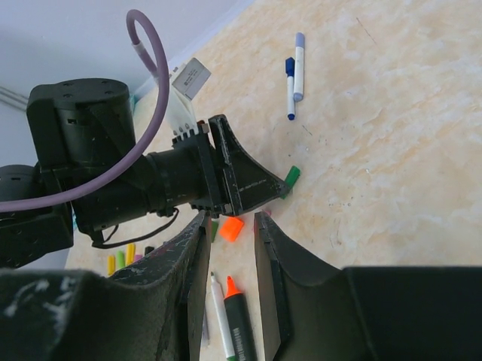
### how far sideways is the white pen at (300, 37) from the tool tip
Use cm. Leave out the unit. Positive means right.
+9.4

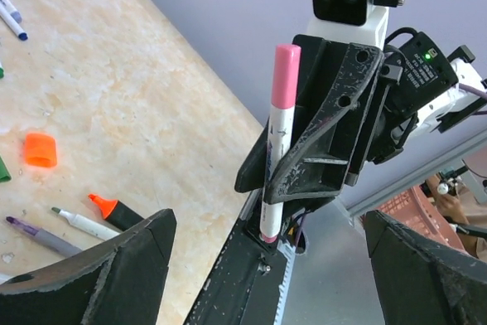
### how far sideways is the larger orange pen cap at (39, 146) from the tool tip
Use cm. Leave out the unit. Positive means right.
-22.9

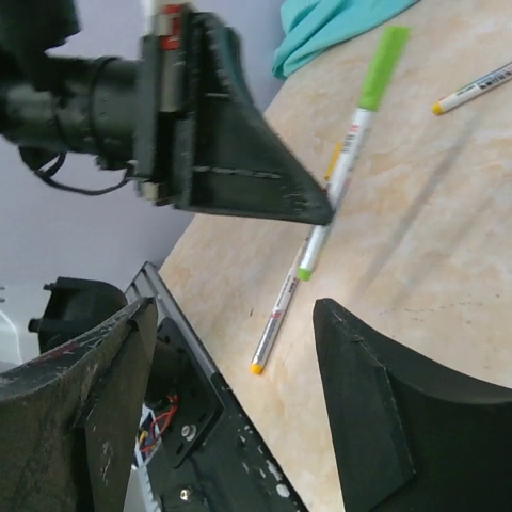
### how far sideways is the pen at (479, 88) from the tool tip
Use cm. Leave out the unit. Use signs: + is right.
+18.0

